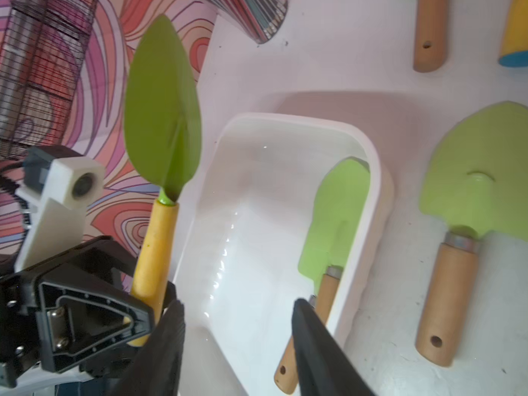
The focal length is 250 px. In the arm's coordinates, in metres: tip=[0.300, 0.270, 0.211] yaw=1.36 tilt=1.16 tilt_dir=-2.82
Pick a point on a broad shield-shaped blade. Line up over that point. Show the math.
Broad shield-shaped blade: pixel (487, 174)
Going straight down, the gripper lands at: (418, 309)
Error right in the picture ≈ 0.072 m
Error up in the picture ≈ 0.084 m
Picture right, in the arm's axes = (cos(yaw), sin(yaw)) = (cos(1.36), sin(1.36)) = (0.209, 0.978)
Picture up, in the arm's axes = (-sin(yaw), cos(yaw)) = (-0.978, 0.209)
Move = error right × picture right + error up × picture up = 0.072 × (0.209, 0.978) + 0.084 × (-0.978, 0.209) = (-0.067, 0.088) m
Target = tip + move = (0.300, 0.270) + (-0.067, 0.088) = (0.233, 0.358) m
Distance to move = √((-0.067)² + 0.088²) = 0.111 m
Lined up before moving (within 0.02 m)? 0.111 ≥ 0.02, so no
